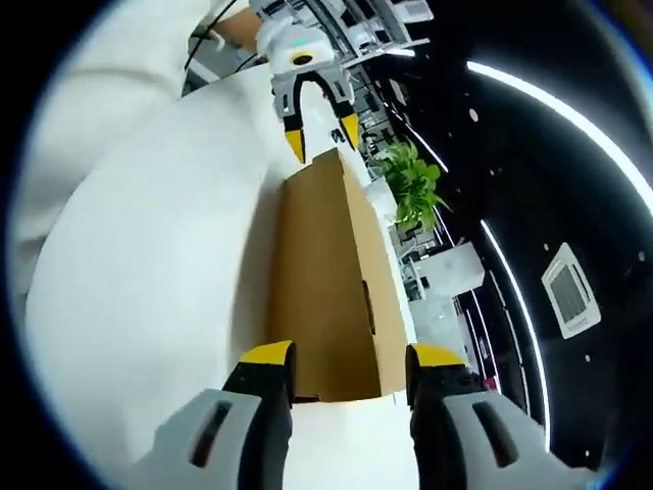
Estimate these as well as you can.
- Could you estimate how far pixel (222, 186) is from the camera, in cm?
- Pixel (222, 186) sits about 18.4 cm away.
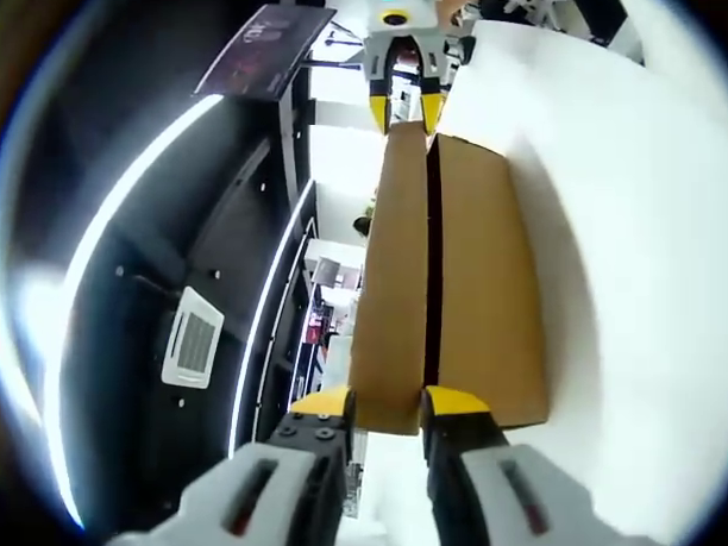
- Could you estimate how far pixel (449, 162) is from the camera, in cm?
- Pixel (449, 162) sits about 21.3 cm away.
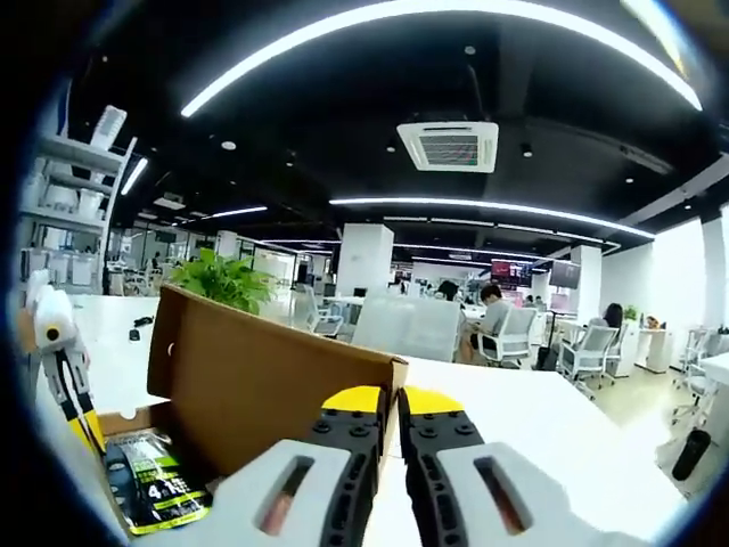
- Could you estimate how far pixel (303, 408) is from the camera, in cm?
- Pixel (303, 408) sits about 15.3 cm away.
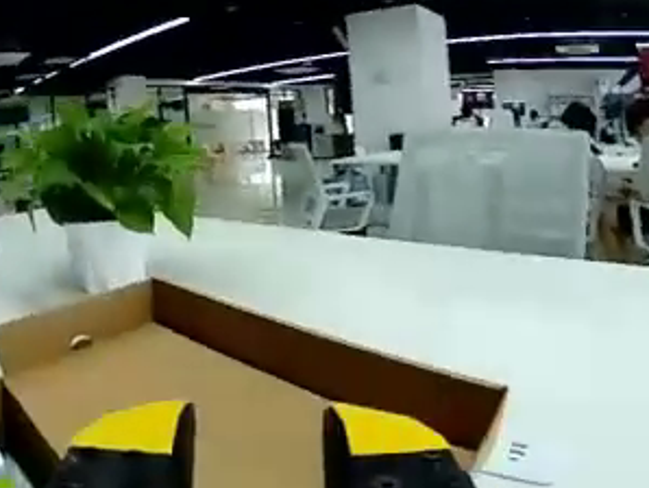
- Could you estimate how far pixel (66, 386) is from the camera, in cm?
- Pixel (66, 386) sits about 27.2 cm away.
